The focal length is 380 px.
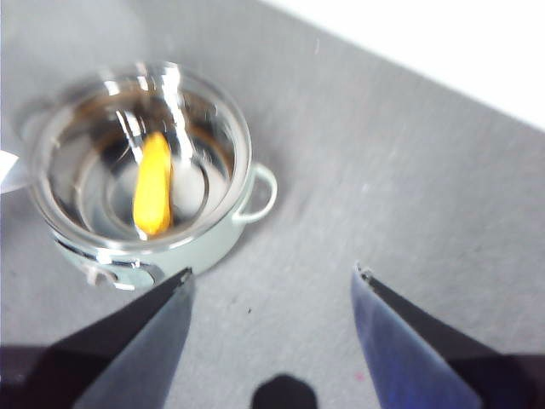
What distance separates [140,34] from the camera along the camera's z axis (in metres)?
0.666

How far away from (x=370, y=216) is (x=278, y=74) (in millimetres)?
294

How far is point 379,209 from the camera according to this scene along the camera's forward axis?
0.579 meters

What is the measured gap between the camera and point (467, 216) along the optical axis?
0.589 m

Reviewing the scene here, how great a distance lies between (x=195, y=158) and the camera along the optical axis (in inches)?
20.51

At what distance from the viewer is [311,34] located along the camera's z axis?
71.5 cm

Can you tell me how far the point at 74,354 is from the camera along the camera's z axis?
0.213 feet

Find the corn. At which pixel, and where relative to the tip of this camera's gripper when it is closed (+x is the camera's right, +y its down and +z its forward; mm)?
(154,184), offset (-152, -52, 342)

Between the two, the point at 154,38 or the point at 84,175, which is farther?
the point at 154,38

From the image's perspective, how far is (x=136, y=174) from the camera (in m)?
0.514

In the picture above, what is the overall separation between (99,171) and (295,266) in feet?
0.922

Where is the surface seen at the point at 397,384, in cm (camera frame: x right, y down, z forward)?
(3.0, 4.5, 9.7)

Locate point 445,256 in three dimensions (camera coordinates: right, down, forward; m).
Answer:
(0.241, 0.076, 0.558)

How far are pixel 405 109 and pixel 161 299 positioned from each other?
0.645 m

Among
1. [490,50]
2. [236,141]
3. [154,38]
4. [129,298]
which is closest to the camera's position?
[236,141]

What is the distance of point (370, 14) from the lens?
666mm

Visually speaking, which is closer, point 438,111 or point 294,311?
point 294,311

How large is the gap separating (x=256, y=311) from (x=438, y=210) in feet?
1.035
